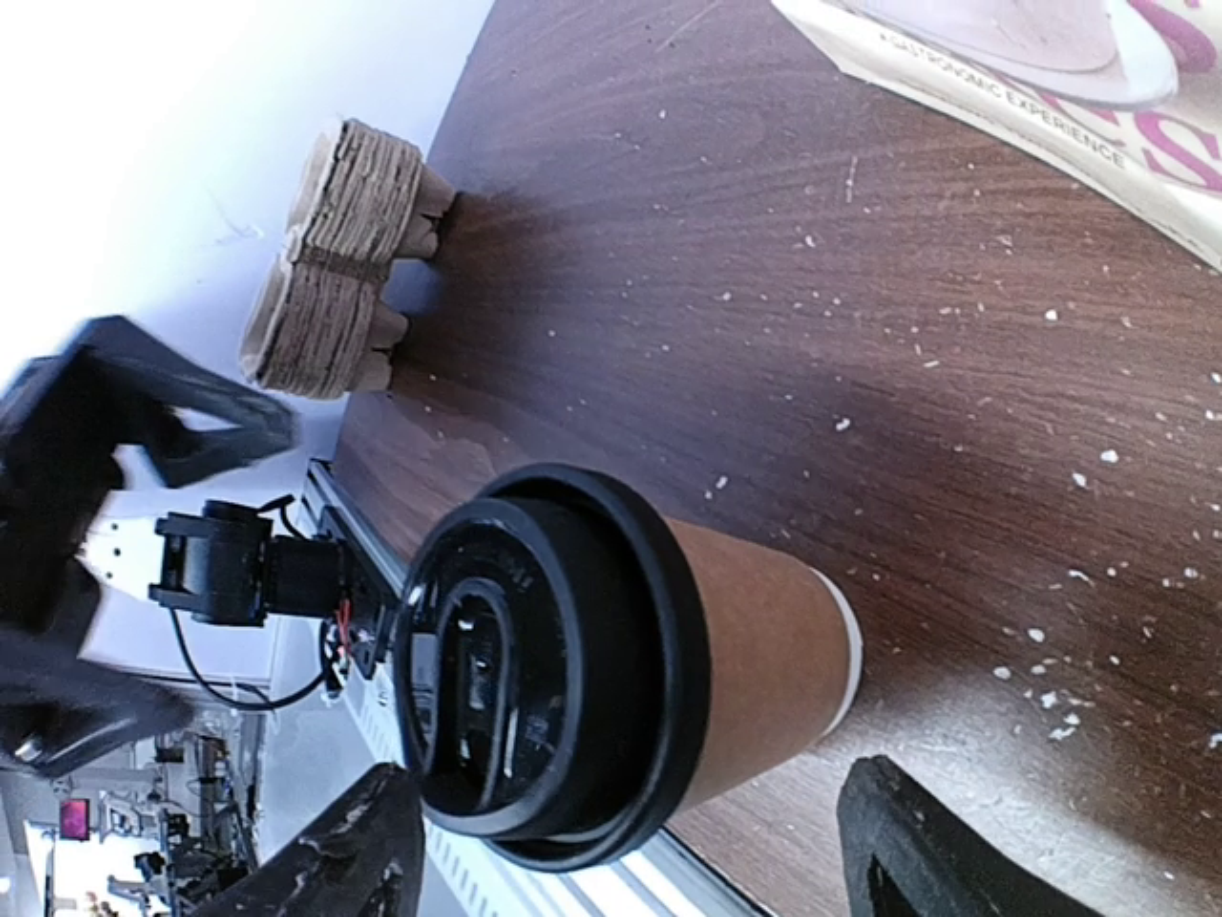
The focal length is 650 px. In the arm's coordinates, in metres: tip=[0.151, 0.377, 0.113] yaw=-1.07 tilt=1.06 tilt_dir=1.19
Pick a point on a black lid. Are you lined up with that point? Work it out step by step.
Black lid: pixel (554, 639)
Going straight down, the gripper lands at: (684, 789)
Offset right in the image: about -0.015 m
Offset up in the image: about 0.027 m
Image right, in the arm's axes = (cos(yaw), sin(yaw)) = (cos(-1.07), sin(-1.07)) = (0.480, -0.877)
Image up, in the arm's axes = (-sin(yaw), cos(yaw)) = (0.877, 0.480)
Move = offset right * image right + offset up * image up = -0.015 * (0.480, -0.877) + 0.027 * (0.877, 0.480) = (0.016, 0.026) m
Target = tip + move = (0.151, 0.377) + (0.016, 0.026) = (0.167, 0.403) m
Length of the move = sqrt(0.016^2 + 0.026^2) = 0.031 m
Lined up (within 0.02 m)? 0.031 >= 0.02, so no
